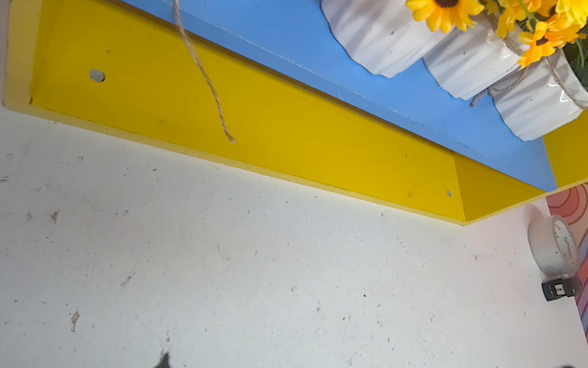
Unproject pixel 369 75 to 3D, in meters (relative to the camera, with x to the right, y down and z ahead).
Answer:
(0.058, -0.076, 0.272)

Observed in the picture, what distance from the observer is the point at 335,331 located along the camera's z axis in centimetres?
35.0

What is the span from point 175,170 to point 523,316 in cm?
52.0

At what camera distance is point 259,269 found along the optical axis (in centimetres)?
33.2

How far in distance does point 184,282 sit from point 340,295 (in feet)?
0.479

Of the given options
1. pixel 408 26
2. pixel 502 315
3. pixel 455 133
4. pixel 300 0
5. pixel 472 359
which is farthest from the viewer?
pixel 502 315

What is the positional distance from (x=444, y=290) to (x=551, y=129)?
0.217 metres

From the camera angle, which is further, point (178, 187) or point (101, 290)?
point (178, 187)

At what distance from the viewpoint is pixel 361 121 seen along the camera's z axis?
0.446 m

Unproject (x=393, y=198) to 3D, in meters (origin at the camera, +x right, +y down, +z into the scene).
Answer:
(0.121, 0.016, 0.437)

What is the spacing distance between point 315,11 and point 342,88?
5.5 cm

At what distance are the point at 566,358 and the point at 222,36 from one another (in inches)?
26.58

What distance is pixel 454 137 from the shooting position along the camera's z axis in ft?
1.017

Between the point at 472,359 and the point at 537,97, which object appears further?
the point at 472,359

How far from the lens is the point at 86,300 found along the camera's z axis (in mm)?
267

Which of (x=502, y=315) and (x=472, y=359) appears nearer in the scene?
(x=472, y=359)

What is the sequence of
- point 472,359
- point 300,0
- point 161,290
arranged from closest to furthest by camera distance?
point 300,0 → point 161,290 → point 472,359

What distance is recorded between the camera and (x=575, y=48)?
1.047 feet

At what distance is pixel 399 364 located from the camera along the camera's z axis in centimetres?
37.4

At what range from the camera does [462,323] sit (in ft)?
1.459

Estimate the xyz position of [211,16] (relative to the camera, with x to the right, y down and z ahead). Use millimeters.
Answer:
(-42, -84, 210)

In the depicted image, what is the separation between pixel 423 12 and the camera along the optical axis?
0.178 meters

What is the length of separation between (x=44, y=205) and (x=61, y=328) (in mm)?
73
